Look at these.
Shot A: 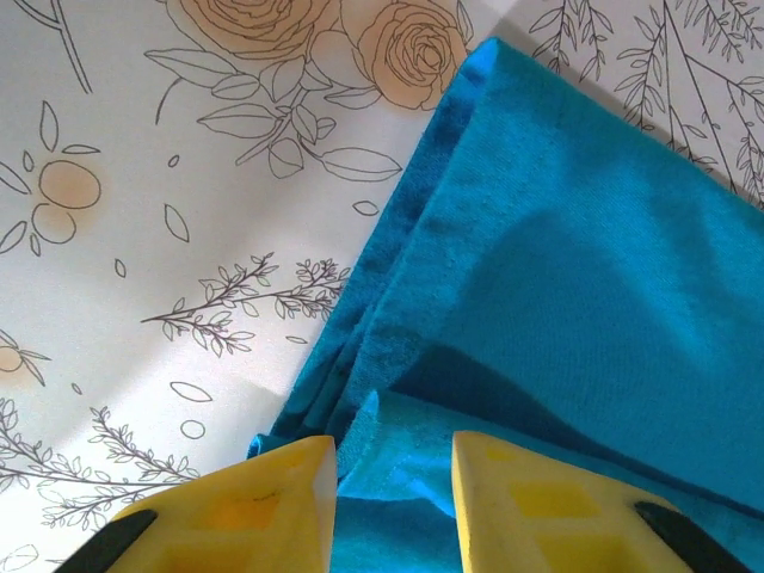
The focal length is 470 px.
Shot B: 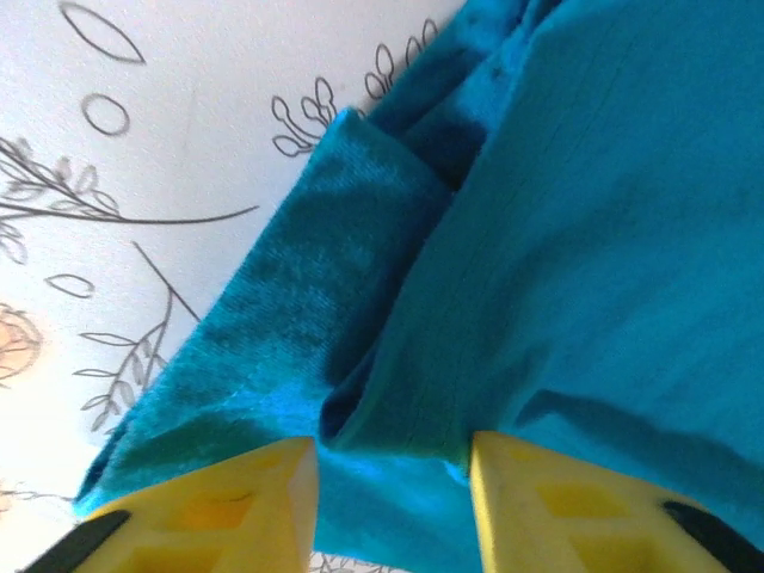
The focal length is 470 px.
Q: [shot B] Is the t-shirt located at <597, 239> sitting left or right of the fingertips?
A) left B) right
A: B
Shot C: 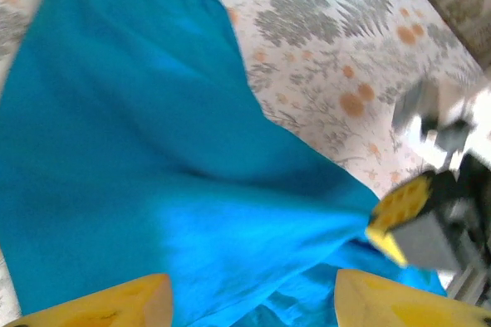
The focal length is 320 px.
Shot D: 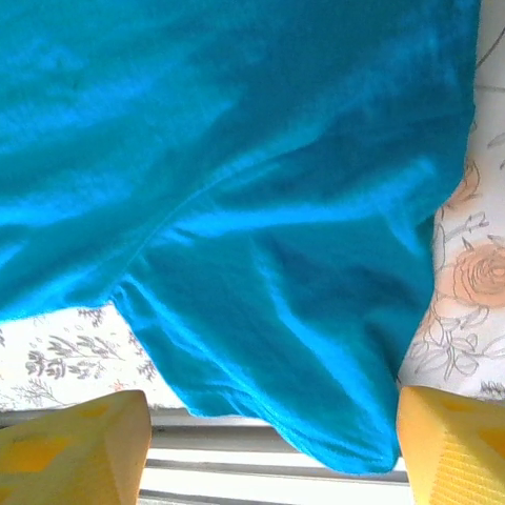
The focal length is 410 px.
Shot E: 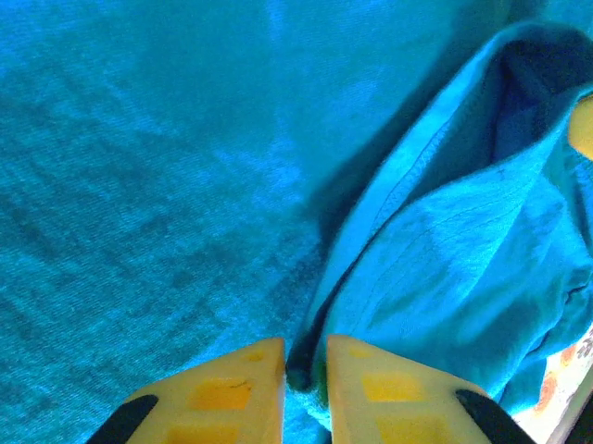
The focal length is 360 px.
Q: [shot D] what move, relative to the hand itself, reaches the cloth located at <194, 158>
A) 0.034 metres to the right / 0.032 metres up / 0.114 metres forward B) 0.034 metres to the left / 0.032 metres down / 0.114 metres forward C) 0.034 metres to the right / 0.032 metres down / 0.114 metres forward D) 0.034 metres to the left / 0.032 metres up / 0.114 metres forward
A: D
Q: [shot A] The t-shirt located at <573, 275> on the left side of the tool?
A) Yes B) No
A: B
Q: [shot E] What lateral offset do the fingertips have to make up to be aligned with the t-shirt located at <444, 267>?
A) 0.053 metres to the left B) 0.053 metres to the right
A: B
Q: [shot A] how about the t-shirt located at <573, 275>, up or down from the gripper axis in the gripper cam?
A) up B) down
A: A
